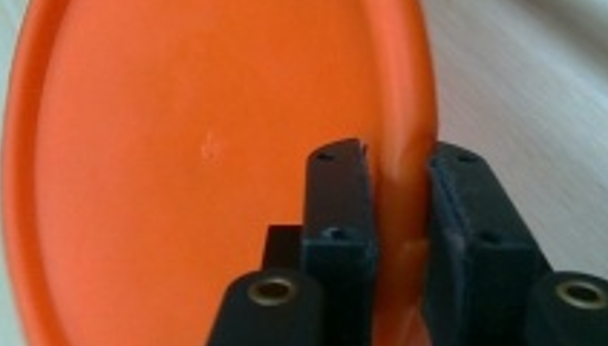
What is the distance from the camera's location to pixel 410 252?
0.286 feet

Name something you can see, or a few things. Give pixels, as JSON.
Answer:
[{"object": "orange plate", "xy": [194, 113]}]

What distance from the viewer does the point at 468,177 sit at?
0.084 meters

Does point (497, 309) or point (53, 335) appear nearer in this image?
point (497, 309)

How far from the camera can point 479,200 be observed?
0.257 feet

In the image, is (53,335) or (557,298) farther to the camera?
(53,335)

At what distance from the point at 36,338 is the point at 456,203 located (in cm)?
14.4

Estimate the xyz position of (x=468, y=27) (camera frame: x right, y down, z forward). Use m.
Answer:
(0.040, -0.036, 0.150)

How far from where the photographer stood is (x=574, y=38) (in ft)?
0.447

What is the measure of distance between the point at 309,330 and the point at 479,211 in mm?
26

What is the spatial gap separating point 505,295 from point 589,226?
0.064 metres

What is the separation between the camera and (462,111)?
0.474ft

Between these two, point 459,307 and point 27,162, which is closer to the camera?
point 459,307

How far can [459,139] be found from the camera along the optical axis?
5.61 inches

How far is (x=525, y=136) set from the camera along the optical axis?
135 millimetres

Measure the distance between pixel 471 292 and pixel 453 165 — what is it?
0.073 feet

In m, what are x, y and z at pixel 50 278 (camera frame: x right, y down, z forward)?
(-0.074, 0.031, 0.188)

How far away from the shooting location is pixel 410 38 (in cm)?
8.7
